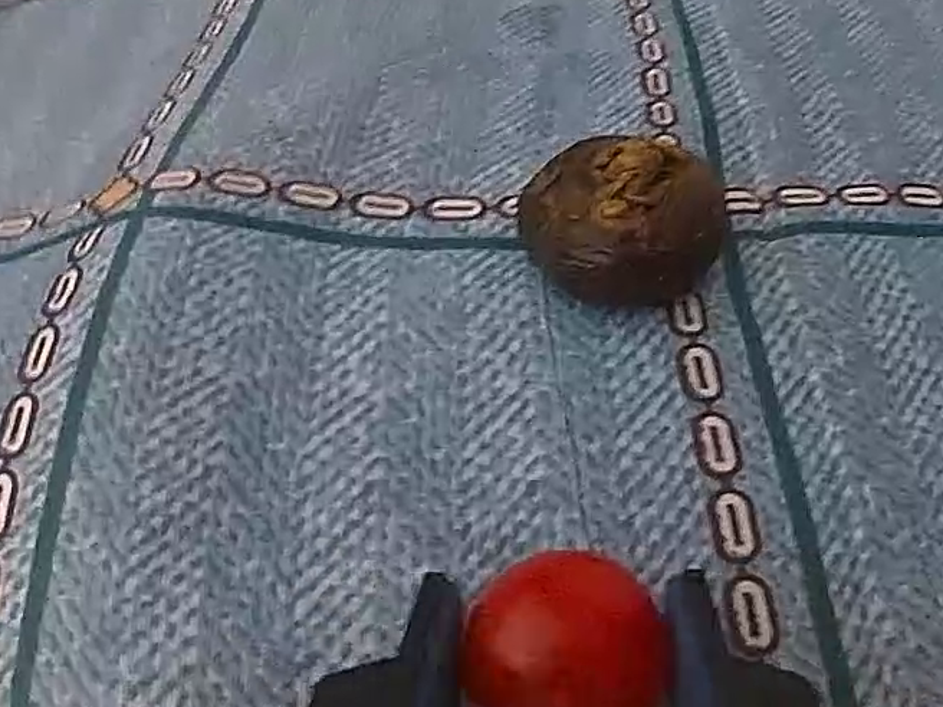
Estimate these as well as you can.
Suppose the image is cut in two down the middle and only the left piece is saved. Is the dark brown wrinkled fruit located at (624, 237) in the saved piece?
[A] yes
[B] no
=> B
If y coordinates were measured upward from the bottom edge of the photo, which of the dark brown wrinkled fruit located at (624, 237) or the small red tomato located at (567, 671) would have the larger y?
[A] the dark brown wrinkled fruit
[B] the small red tomato
=> A
